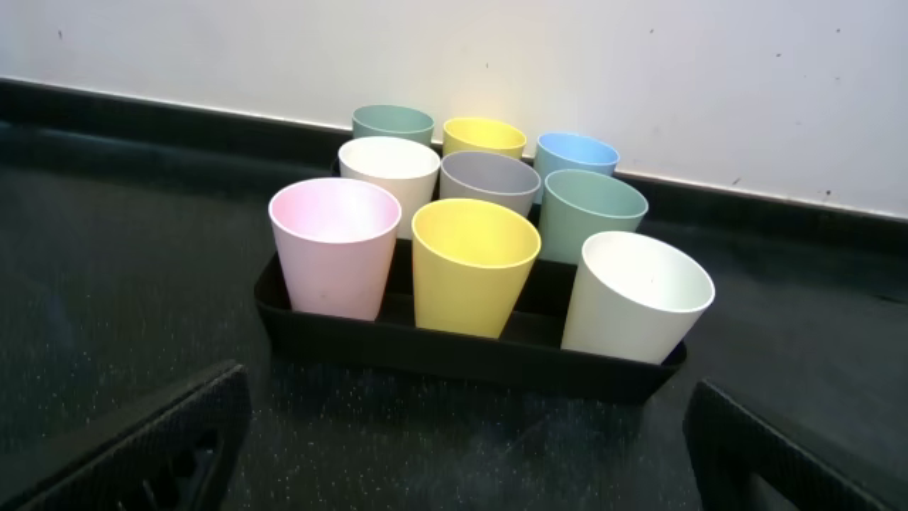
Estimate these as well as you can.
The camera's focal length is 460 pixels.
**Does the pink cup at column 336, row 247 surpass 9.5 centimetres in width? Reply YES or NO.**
NO

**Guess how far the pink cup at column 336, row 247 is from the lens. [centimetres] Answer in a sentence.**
From the lens, the pink cup at column 336, row 247 is about 24.2 centimetres away.

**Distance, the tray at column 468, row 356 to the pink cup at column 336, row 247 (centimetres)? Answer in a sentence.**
The distance separating the tray at column 468, row 356 and the pink cup at column 336, row 247 is roughly 10.0 centimetres.

